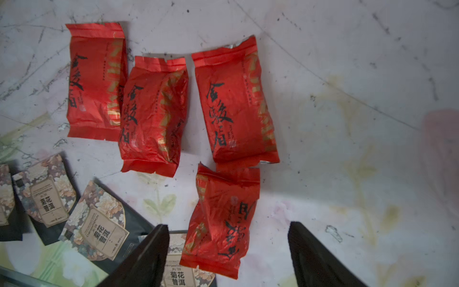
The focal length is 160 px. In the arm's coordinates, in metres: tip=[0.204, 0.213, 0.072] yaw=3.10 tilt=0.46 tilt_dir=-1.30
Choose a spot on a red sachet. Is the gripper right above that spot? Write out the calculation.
Red sachet: at (223, 211)
Going straight down, the gripper lands at: (234, 207)
Gap right in the image ≈ -0.008 m
Gap up in the image ≈ -0.002 m
Image right, in the arm's axes = (cos(yaw), sin(yaw)) = (cos(3.10), sin(3.10)) = (-0.999, 0.042)
Image up, in the arm's axes = (-sin(yaw), cos(yaw)) = (-0.042, -0.999)
Move = gap right × image right + gap up × image up = -0.008 × (-0.999, 0.042) + (-0.002) × (-0.042, -0.999) = (0.008, 0.002) m
Target = tip + move = (0.204, 0.213) + (0.008, 0.002) = (0.212, 0.215) m
Distance to move = √(0.008² + 0.002²) = 0.008 m
Lined up (within 0.02 m)? 0.008 < 0.02, so yes
